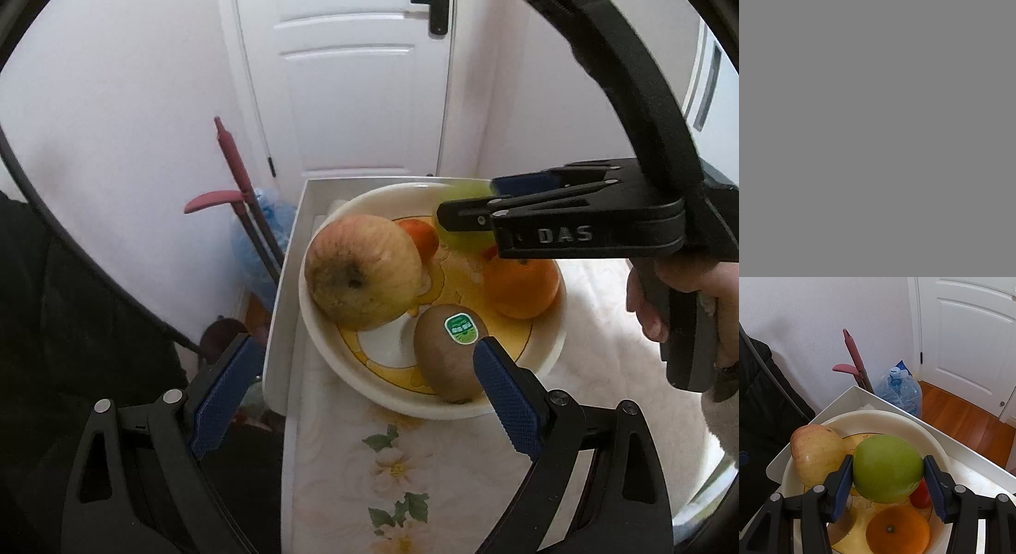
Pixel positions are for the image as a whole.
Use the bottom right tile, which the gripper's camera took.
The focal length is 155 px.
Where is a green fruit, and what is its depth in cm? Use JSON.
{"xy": [887, 468], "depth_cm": 9.1}
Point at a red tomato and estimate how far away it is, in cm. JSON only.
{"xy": [920, 496], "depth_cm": 12.7}
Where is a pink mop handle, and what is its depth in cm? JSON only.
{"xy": [853, 356], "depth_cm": 33.1}
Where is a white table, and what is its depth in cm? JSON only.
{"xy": [975, 454], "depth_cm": 13.5}
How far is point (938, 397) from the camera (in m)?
1.200
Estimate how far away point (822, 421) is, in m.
0.199
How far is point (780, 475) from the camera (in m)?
0.173
